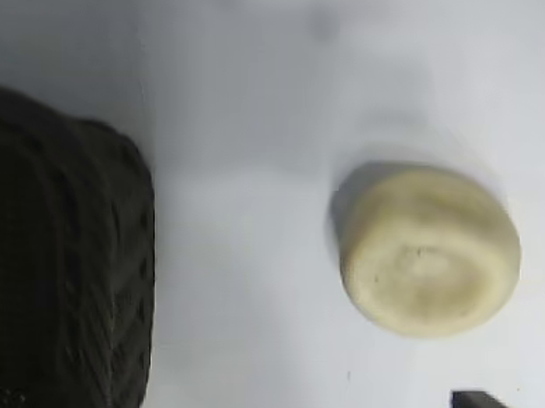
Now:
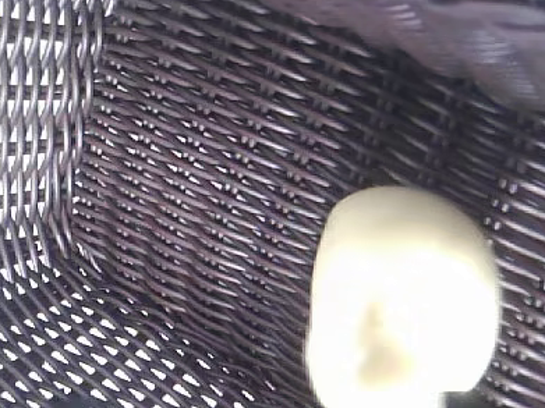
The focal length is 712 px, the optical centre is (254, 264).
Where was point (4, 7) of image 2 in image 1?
out of view
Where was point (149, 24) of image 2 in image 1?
out of view
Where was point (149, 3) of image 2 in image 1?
out of view
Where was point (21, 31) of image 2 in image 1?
out of view
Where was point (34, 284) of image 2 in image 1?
out of view
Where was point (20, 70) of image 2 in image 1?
out of view
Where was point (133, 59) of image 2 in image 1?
out of view
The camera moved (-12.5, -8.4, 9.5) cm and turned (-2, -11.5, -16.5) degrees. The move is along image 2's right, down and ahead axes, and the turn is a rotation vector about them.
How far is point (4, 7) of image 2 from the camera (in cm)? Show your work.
In image 1: out of view, so can't triangulate
Depth ≈ 21.6 cm
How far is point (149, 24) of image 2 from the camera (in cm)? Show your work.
In image 1: out of view, so can't triangulate
Depth ≈ 23.9 cm
